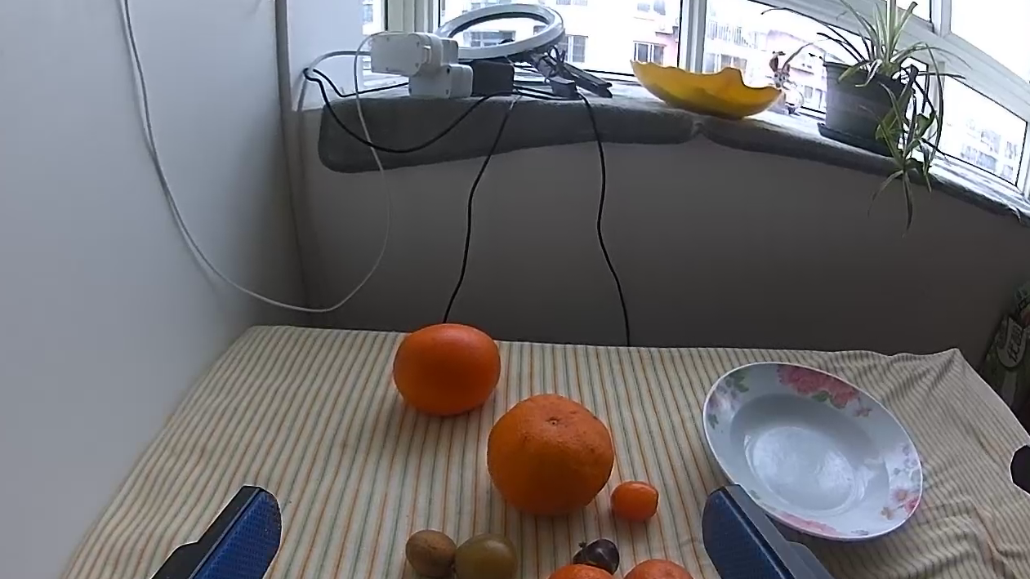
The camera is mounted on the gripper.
Q: Which way, left or right, should the view swing so the shot moves off the tiny orange kumquat-like fruit @ 635,501 and onto the smooth large orange @ 446,367?
A: left
Q: If someone who confuses left with right were asked to point at the object on the right here, which would they point at, the tiny orange kumquat-like fruit @ 635,501 or the smooth large orange @ 446,367?
A: the smooth large orange
